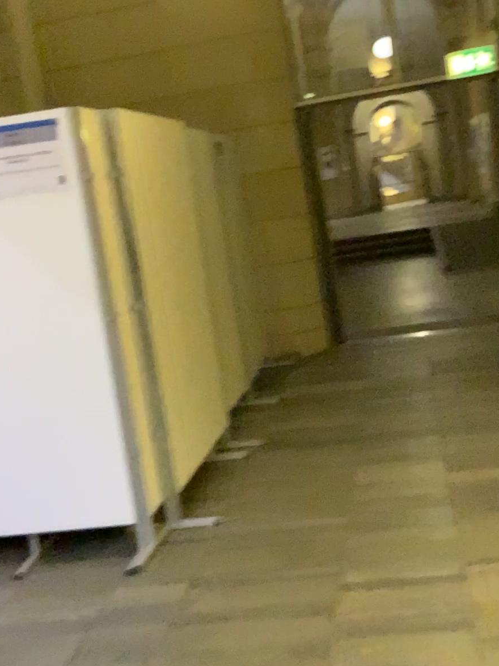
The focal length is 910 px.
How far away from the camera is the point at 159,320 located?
435cm

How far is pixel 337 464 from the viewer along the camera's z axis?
4727mm

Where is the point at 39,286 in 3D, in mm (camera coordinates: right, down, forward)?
(-893, -198, 3848)

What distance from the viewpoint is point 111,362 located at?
12.8 feet

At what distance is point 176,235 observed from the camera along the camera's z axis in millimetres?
4699

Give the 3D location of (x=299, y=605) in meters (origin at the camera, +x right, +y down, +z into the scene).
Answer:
(0.17, 0.96, 3.25)

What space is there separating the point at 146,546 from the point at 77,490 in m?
0.39

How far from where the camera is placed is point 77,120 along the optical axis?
12.6 ft

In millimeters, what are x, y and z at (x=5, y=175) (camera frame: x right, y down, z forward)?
(-1025, -659, 3774)

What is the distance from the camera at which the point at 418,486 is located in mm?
4227

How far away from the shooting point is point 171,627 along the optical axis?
324cm

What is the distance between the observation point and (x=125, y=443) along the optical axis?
13.0 feet

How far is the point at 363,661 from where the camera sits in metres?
2.83
